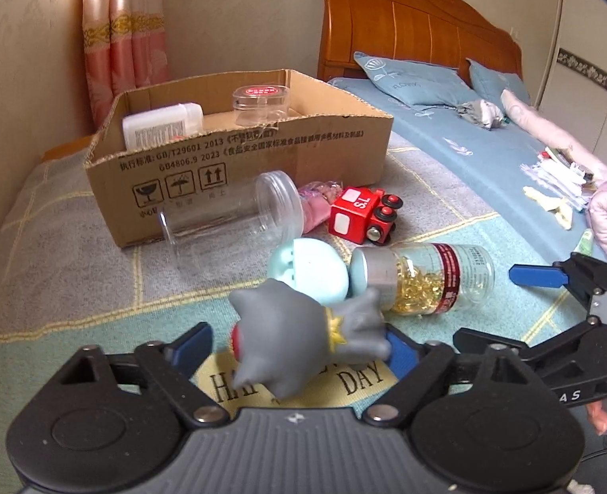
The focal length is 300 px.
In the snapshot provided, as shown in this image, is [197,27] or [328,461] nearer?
[328,461]

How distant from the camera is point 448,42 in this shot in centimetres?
124.3

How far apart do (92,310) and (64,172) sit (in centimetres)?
23.5

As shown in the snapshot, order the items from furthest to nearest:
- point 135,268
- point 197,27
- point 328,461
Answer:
point 197,27, point 135,268, point 328,461

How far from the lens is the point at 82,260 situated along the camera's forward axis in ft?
0.61

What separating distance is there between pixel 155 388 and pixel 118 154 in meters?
0.15

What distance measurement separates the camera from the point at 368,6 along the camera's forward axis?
1.03 metres

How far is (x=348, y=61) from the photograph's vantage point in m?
1.16

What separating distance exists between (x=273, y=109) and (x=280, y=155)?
163 millimetres

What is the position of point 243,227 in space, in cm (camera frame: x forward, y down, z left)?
(22.7, -1.5, 4.7)

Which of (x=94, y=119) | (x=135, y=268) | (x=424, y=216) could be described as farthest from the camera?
(x=94, y=119)

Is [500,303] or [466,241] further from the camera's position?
[466,241]

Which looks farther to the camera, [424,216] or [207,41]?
[207,41]

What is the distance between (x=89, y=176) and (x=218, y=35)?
4.181 feet

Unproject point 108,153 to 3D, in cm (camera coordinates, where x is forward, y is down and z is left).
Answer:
(20.6, -8.2, 16.7)

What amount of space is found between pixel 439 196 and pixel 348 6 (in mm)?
1248

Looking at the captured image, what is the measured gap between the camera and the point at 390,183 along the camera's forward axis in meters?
0.31

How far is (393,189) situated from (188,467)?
0.31 meters

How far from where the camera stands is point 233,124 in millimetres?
358

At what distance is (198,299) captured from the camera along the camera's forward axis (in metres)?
0.18

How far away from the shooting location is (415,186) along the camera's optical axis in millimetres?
316

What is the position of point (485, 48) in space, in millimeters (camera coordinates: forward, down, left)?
(1338, -1308, -1203)

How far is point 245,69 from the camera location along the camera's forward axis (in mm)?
1196
